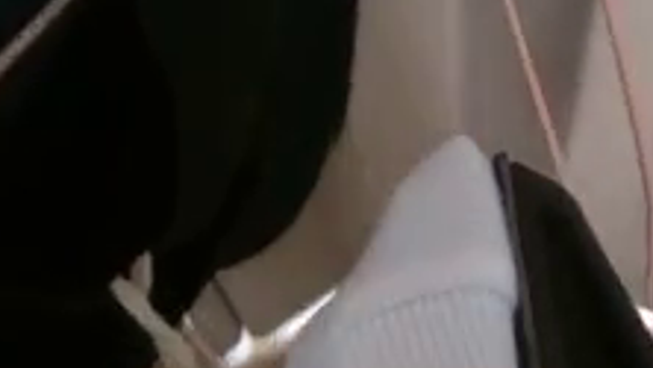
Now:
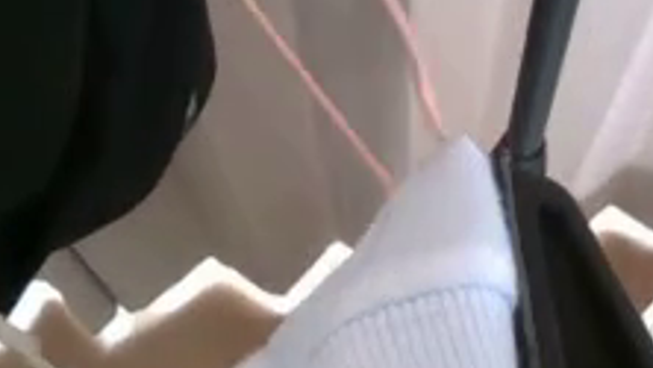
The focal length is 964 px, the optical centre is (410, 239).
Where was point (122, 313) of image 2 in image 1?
[246, 336]
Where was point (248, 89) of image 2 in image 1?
[406, 138]
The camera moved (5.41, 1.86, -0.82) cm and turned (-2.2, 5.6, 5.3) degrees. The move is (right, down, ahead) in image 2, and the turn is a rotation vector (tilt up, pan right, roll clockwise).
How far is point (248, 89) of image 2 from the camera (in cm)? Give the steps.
Match in image 1: (406, 138)
Lens distortion: small
Without the rotation = (406, 138) rotated by (2.2, -5.6, -5.3) degrees = (300, 105)
Parallax in x = 300 - 248 = 52 px
Pixels from centre = 300 - 410 = -110 px
Depth = (focal length * move right - pixels from centre * move ahead) / parallax = (964 * 5.41 - (-110) * (-0.82)) / 52 = (5215.24 - 90.2) / 52 = 5125.04 / 52 = 98.6 cm
